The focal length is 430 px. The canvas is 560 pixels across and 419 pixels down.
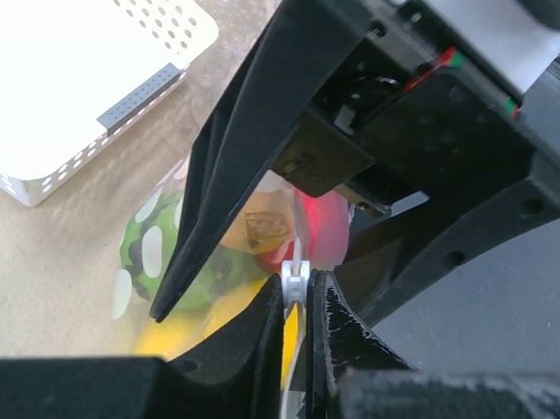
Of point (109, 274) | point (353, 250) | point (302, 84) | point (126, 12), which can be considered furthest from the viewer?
point (126, 12)

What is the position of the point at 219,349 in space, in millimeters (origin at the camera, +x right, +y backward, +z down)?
(-11, -81, 26)

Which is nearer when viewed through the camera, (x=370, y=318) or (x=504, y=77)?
(x=504, y=77)

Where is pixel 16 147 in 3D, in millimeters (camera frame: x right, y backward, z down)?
(-208, -365, -50)

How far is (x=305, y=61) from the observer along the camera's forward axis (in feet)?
0.378

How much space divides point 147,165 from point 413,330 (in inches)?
12.29

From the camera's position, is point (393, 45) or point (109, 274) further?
point (109, 274)

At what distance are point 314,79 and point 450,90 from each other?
0.130 ft

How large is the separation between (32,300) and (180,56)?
217 mm

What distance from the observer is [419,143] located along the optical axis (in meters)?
0.140

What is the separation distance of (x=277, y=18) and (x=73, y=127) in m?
0.328

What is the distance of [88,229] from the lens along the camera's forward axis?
0.366m

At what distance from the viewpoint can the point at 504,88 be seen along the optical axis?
124 mm

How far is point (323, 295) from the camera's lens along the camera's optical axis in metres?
0.117

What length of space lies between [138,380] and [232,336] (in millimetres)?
58

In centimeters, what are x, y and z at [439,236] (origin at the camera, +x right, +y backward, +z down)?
(5.3, -13.9, 0.9)

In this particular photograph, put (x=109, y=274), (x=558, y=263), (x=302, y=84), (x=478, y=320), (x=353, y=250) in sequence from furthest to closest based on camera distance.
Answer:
(x=558, y=263), (x=478, y=320), (x=109, y=274), (x=353, y=250), (x=302, y=84)

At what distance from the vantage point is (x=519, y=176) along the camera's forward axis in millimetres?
121

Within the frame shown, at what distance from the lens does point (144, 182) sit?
15.64 inches

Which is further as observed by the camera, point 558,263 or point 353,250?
point 558,263

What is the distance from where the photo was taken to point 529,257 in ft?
1.822

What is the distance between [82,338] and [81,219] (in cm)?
9.4

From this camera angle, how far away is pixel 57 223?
1.178 ft
